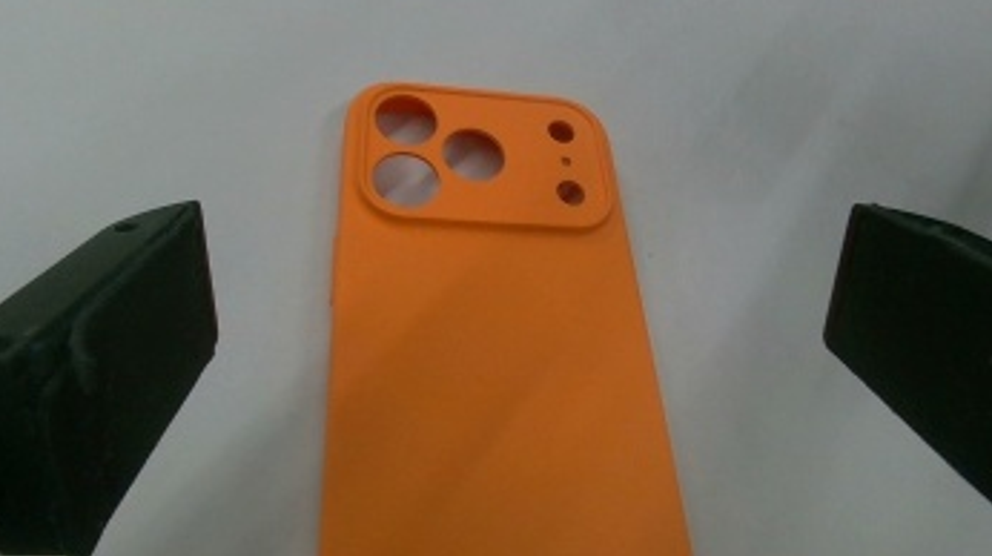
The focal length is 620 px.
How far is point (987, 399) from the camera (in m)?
0.071
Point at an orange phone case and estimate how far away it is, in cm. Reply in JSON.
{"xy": [500, 448], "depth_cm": 13.1}
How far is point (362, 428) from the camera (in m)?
0.129
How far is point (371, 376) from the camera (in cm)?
13.4
